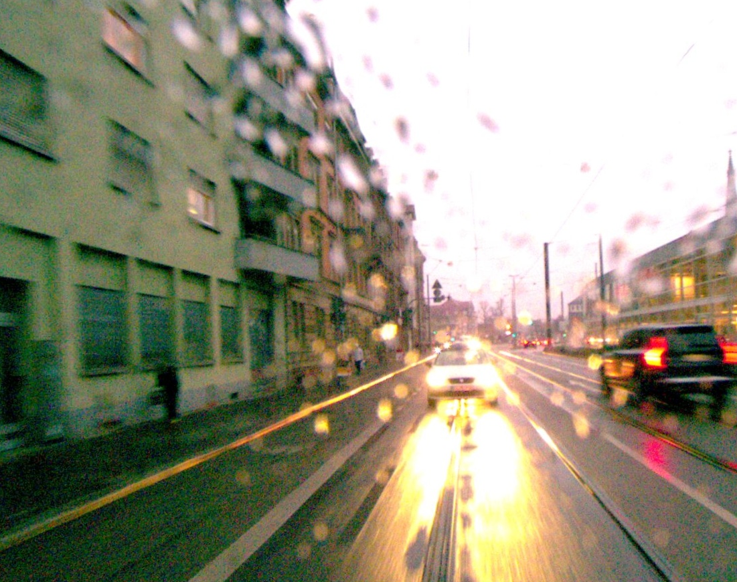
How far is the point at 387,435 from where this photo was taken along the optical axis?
432 inches

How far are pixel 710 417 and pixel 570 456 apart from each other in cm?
439

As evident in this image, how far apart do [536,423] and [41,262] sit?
29.9ft

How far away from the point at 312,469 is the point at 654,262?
1465 inches

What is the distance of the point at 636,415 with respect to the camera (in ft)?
37.2

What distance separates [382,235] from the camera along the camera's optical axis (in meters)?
52.0

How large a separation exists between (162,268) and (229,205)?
4.79m

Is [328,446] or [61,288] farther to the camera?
[61,288]

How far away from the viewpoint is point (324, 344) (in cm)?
2988

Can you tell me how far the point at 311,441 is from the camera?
1135 cm

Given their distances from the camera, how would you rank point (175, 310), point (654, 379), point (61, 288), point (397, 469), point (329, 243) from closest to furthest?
point (397, 469)
point (654, 379)
point (61, 288)
point (175, 310)
point (329, 243)

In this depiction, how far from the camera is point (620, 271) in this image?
160 ft

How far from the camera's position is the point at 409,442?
10.2m

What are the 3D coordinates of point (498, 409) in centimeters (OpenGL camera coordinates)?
(319, -286, -1415)

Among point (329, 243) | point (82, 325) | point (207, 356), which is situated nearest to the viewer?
point (82, 325)

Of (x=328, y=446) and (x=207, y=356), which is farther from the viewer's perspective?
(x=207, y=356)

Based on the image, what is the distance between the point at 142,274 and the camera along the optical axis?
14.5 meters

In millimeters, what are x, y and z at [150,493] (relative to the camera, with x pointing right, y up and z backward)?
(-2644, -2566, -7967)

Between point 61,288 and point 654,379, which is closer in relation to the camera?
point 654,379

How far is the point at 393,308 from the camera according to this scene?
2207 inches

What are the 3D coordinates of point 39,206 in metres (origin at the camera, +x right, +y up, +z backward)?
(-5.27, 1.32, -11.29)

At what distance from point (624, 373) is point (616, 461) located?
5806 millimetres

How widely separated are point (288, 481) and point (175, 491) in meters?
1.41
